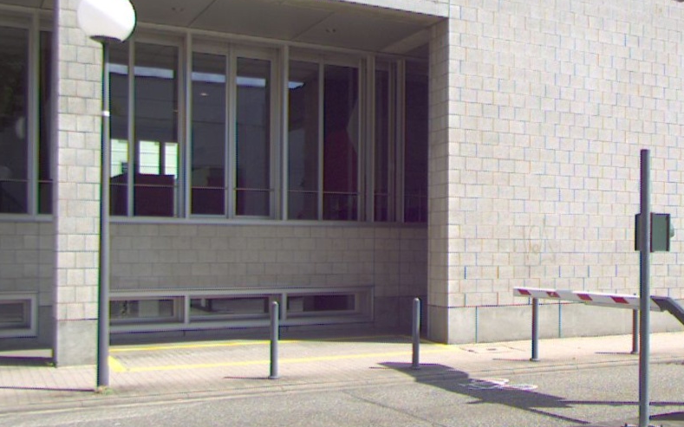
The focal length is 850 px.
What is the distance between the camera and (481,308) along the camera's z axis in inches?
513

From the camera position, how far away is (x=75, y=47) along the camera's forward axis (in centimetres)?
1084

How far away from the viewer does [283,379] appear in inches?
371

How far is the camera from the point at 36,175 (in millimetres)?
13535

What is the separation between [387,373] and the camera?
9754 mm

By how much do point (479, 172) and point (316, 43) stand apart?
152 inches

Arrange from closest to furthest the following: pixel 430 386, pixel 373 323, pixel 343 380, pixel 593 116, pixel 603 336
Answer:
pixel 430 386, pixel 343 380, pixel 603 336, pixel 593 116, pixel 373 323

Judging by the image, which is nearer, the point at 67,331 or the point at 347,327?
the point at 67,331

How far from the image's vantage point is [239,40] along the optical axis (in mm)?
14811

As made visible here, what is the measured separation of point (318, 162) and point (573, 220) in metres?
6.12

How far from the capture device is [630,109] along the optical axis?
1431cm

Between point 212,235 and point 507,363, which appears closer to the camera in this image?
point 507,363

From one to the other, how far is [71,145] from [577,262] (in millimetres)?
7879

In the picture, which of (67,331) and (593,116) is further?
(593,116)

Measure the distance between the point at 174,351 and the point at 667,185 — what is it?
8.82m

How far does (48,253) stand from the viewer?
36.1 ft

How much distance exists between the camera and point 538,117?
44.5 ft

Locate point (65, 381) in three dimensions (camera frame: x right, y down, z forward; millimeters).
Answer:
(-2849, 1694, 9295)

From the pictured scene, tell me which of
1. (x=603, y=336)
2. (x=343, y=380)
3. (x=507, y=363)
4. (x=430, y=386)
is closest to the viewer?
(x=430, y=386)

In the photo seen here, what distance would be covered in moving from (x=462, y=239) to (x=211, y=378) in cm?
493

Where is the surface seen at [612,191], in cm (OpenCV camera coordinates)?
(461, -36, 1413)

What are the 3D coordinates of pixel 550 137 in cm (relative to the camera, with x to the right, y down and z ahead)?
(340, -120, 1363)

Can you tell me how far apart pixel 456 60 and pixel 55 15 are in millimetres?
5579
